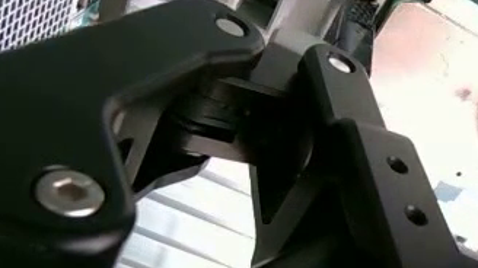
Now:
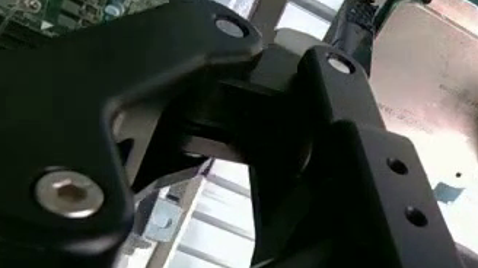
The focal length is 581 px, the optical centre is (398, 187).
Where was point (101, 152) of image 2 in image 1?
on the gripper
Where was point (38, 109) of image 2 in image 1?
on the gripper
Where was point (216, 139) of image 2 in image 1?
on the gripper
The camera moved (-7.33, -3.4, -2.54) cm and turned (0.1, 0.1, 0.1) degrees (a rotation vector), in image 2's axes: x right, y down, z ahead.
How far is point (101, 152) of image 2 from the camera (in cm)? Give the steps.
Match in image 1: it moves with the camera, so can't triangulate
Depth by eye ≈ 7.0 cm
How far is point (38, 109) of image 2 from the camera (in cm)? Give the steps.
Match in image 1: it moves with the camera, so can't triangulate
Depth by eye ≈ 7.1 cm
